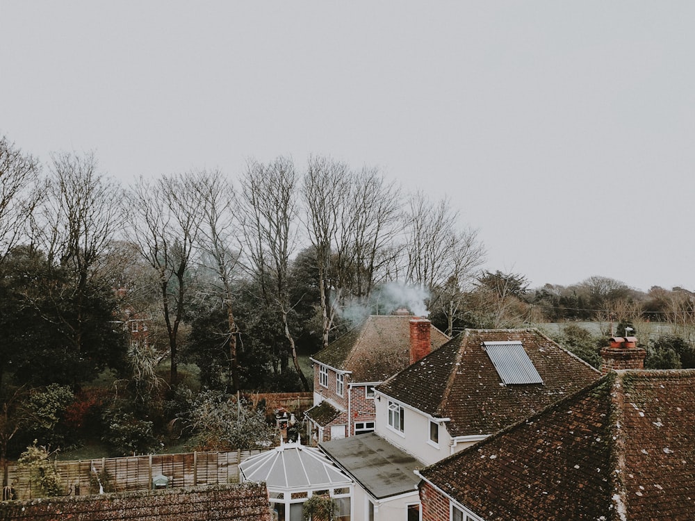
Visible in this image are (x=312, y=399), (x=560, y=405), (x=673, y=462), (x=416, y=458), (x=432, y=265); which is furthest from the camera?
(x=432, y=265)

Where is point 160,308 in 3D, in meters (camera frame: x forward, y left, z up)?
(31.02, 12.49, -3.17)

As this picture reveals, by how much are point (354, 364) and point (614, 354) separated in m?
14.1

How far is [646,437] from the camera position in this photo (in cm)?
796

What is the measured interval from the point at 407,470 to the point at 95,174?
22123mm

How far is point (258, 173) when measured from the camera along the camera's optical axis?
30.6 meters

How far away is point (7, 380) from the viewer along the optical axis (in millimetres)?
24578

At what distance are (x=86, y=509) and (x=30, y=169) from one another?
73.1ft

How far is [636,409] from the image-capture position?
8.43 meters

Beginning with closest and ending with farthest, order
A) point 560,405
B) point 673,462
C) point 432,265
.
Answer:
point 673,462
point 560,405
point 432,265

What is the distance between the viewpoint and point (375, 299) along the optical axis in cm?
3575

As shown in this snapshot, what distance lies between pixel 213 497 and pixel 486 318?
34.3 metres

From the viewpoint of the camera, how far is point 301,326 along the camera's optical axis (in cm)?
3625

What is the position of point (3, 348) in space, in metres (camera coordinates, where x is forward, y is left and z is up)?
(22.61, 16.73, -4.27)

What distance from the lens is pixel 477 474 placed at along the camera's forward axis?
939 cm

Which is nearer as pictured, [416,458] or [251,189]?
[416,458]

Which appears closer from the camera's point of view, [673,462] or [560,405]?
[673,462]

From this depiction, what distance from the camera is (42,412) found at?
2059 cm

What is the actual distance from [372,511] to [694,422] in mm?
9203

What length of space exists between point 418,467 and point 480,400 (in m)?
3.03

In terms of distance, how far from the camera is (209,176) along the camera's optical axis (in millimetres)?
29484

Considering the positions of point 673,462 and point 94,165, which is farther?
point 94,165

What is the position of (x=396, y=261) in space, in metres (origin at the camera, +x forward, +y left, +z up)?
(36.62, -3.86, -0.08)
